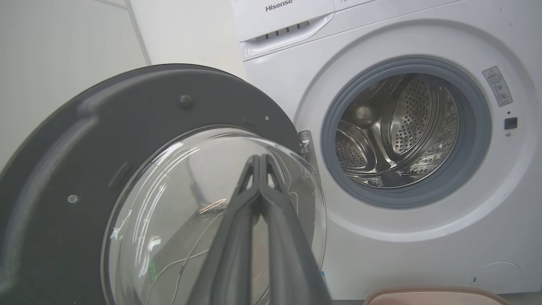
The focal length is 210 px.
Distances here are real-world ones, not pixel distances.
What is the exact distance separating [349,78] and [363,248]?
426 millimetres

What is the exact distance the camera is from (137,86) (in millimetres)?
212

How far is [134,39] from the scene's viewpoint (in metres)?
1.028

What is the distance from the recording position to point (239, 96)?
316 millimetres

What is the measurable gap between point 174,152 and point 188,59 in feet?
3.318

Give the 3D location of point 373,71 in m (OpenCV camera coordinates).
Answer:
(0.212, -0.153, 0.418)

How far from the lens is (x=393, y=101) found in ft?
2.401

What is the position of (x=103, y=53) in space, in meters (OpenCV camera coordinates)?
(-0.717, -0.406, 0.871)

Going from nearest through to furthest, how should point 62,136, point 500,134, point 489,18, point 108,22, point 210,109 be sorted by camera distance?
1. point 62,136
2. point 210,109
3. point 489,18
4. point 500,134
5. point 108,22

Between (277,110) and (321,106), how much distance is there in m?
0.133

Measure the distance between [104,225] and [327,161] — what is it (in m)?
0.431

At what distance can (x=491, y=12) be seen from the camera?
0.330 m

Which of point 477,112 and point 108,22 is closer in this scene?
point 477,112

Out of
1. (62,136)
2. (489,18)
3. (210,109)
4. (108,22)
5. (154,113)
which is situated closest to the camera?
(62,136)

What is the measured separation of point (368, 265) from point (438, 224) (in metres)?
0.202

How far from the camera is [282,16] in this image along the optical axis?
1.354 feet

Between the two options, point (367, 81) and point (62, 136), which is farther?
point (367, 81)

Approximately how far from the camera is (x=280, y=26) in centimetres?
41.6

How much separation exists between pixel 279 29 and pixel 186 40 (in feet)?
2.753

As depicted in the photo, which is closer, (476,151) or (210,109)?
(210,109)

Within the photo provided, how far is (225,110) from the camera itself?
294 millimetres

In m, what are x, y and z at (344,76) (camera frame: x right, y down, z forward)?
(0.158, -0.148, 0.435)

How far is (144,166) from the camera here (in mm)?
207
